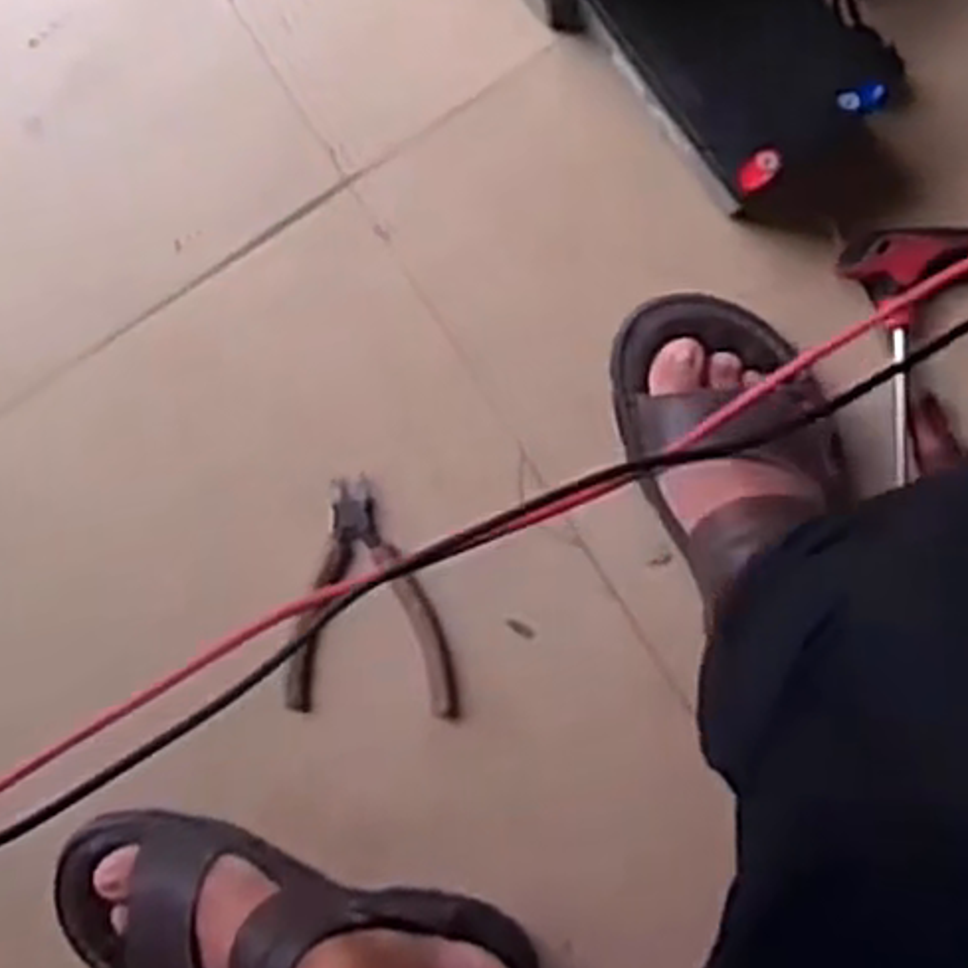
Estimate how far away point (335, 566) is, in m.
0.856
